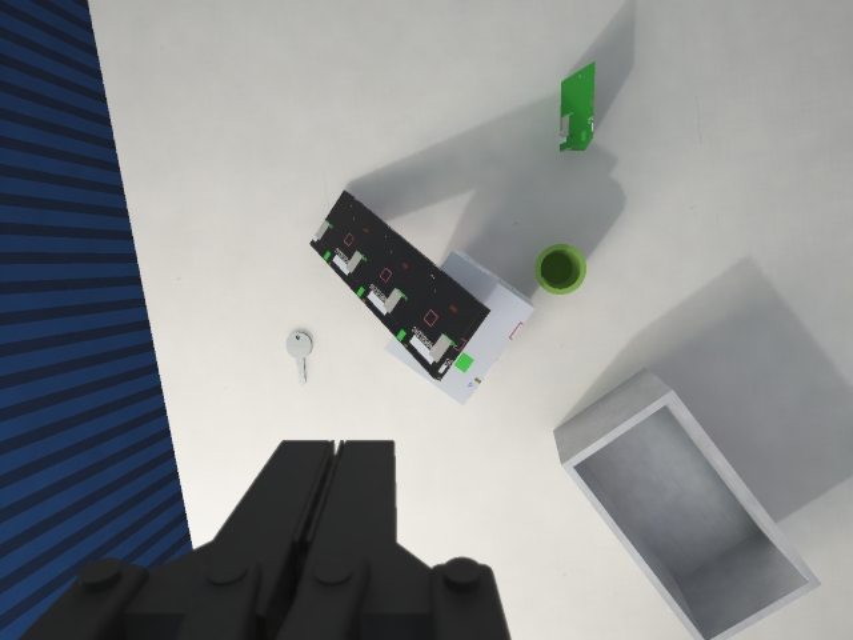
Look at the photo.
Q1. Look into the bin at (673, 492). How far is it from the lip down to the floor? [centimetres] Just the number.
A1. 8.1

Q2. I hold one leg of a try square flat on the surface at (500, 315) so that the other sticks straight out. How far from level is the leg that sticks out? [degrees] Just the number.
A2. 90

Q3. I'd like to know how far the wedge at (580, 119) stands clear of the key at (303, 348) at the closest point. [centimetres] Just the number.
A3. 27.1

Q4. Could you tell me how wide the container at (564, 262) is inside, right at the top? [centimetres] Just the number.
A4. 3.0

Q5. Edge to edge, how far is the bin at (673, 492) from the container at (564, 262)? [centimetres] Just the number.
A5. 9.2

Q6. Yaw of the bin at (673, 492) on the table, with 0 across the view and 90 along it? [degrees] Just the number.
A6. 52

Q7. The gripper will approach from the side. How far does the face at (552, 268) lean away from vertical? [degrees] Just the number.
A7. 90

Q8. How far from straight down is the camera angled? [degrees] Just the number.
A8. 10

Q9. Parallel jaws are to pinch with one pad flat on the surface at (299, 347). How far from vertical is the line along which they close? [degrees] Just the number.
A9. 1

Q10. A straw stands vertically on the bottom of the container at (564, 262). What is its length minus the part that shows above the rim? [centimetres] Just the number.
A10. 4.0

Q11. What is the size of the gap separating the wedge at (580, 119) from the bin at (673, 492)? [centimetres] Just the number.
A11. 18.8

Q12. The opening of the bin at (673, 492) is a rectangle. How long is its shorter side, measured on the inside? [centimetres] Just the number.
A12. 8.3

